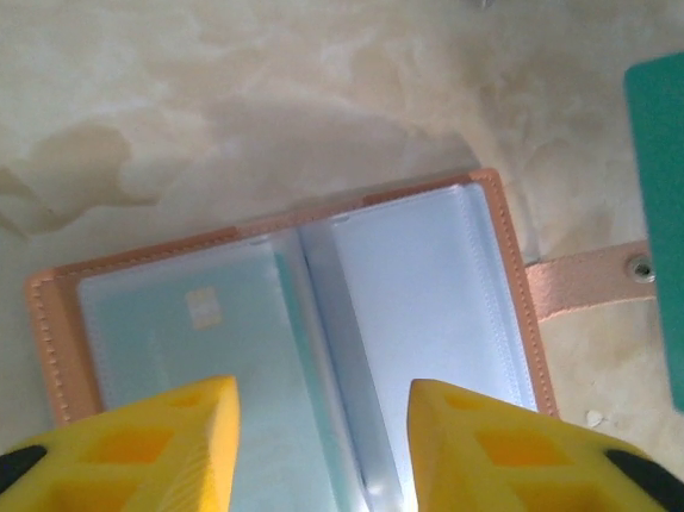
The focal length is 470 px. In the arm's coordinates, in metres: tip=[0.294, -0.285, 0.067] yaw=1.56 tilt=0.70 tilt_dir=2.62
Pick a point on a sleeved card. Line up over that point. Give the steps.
Sleeved card: at (185, 335)
Where the gripper would land: (263, 368)
Gap right in the picture ≈ -0.022 m
Gap up in the picture ≈ 0.010 m
Picture right, in the arm's axes = (cos(yaw), sin(yaw)) = (cos(1.56), sin(1.56)) = (0.011, 1.000)
Picture up, in the arm's axes = (-sin(yaw), cos(yaw)) = (-1.000, 0.011)
Move = gap right * picture right + gap up * picture up = -0.022 * (0.011, 1.000) + 0.010 * (-1.000, 0.011) = (-0.010, -0.022) m
Target = tip + move = (0.294, -0.285) + (-0.010, -0.022) = (0.284, -0.307) m
Length of the move = sqrt((-0.010)^2 + (-0.022)^2) = 0.024 m
Lined up to begin with (within 0.02 m)? 0.024 >= 0.02, so no
